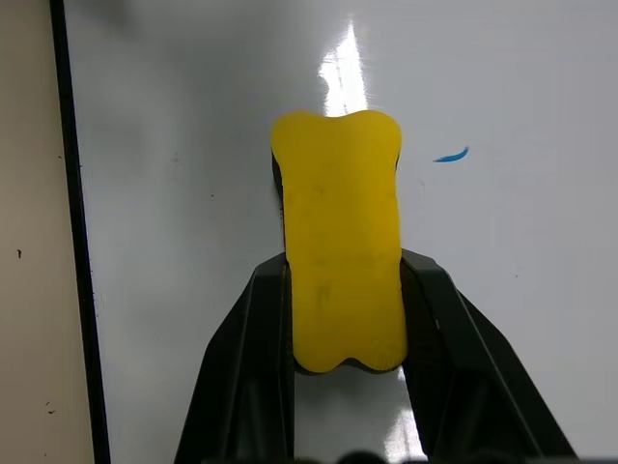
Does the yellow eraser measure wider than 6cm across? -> No.
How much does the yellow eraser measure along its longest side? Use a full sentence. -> The physical length of the yellow eraser comes to roughly 5.9cm.
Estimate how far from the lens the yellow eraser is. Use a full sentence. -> The yellow eraser has a depth from the camera of 9.0cm.
